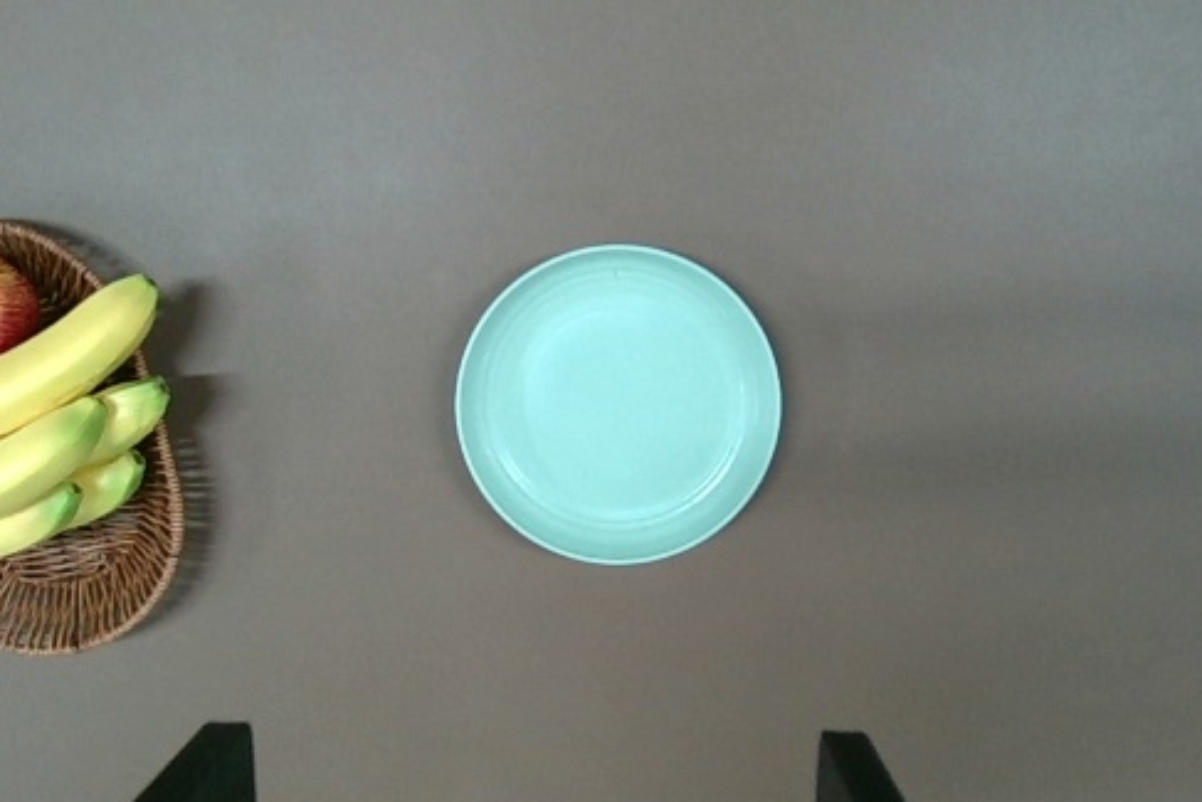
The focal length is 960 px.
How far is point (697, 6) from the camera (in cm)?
56.2
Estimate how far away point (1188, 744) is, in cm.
65.9
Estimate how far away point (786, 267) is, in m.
0.594
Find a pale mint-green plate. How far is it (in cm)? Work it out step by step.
Location: (620, 388)
Opposite edges: (546, 261), (689, 546)
Apparent size = √((689 - 546)² + (546 - 261)²) = 319 px
Physical size ≈ 19.8 cm
Distance = focal length · physical size / apparent size = 960 · 19.8 / 319 = 59.6 cm
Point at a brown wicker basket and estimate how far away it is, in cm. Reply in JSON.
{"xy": [72, 593], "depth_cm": 62.5}
